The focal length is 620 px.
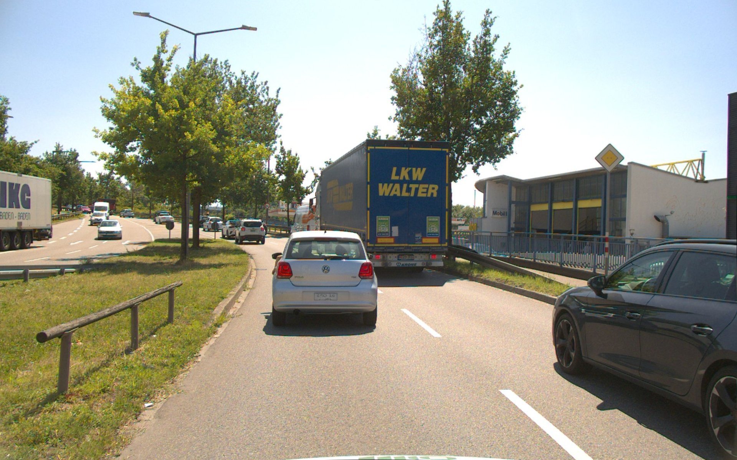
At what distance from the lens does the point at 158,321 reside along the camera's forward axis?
891cm

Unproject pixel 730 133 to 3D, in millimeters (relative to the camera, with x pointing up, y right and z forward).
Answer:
(3483, 13964, 24312)

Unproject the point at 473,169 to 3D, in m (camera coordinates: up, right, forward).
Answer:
(2.14, 3.91, 24.48)

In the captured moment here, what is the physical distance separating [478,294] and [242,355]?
319 inches

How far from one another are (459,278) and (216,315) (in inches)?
391

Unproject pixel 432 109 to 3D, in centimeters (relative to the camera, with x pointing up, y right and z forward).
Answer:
(445, 234, 2478)

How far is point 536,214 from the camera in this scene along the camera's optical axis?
163 feet

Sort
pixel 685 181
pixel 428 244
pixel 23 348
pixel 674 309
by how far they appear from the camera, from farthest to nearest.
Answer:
pixel 685 181 → pixel 428 244 → pixel 23 348 → pixel 674 309

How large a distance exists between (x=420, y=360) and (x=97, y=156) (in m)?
18.9

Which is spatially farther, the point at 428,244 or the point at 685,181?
the point at 685,181

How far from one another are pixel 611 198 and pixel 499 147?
60.4ft

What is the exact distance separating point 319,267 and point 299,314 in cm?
72

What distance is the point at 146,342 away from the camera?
7.38m

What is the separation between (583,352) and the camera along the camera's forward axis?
6.43 m

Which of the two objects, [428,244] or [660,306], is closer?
[660,306]

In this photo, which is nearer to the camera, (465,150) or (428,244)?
(428,244)

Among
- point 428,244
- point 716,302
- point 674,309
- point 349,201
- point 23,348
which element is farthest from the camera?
point 349,201

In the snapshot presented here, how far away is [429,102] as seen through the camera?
23904mm

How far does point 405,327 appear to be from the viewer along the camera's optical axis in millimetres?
9792

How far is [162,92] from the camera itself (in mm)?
22153

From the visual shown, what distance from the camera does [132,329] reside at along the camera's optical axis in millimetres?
8528

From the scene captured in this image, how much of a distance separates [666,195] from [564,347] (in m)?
34.2

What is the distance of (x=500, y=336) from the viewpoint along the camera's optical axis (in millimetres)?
9065
